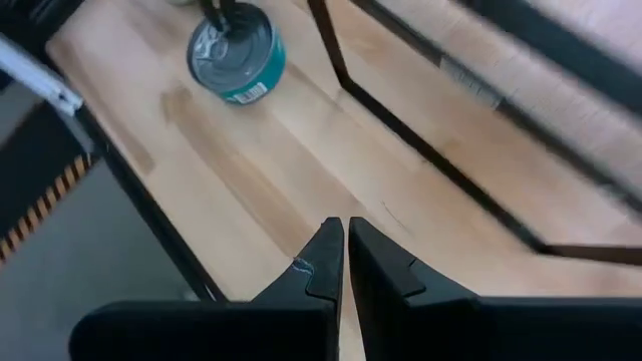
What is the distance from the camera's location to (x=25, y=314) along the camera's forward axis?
1.301 meters

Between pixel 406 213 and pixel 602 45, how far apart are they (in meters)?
0.188

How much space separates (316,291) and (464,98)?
245mm

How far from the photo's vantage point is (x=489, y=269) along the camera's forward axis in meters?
0.234

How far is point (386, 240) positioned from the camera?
87mm

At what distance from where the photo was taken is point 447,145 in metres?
0.256

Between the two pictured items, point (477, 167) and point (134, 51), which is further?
point (134, 51)

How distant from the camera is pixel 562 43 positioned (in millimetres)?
247

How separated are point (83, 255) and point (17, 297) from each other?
0.369 m

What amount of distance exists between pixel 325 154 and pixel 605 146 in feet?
0.667

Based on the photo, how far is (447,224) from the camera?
9.70 inches

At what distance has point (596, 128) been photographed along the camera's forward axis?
23.1 centimetres

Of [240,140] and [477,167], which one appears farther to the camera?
[240,140]

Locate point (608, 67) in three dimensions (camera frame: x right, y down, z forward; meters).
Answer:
(0.212, -0.081, 0.236)

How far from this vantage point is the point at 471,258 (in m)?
0.238

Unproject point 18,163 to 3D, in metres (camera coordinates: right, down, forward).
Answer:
(-1.354, -0.067, 1.459)

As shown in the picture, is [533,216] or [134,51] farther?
[134,51]

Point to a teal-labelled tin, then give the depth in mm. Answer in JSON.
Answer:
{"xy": [238, 54], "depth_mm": 281}
